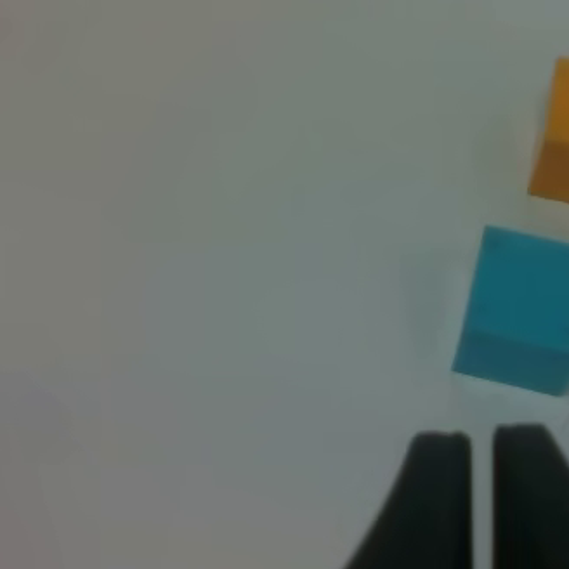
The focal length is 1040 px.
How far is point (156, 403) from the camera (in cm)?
35.1
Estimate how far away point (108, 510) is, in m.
0.330
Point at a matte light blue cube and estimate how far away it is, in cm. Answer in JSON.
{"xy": [524, 337], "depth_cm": 34.3}
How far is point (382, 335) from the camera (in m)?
0.374
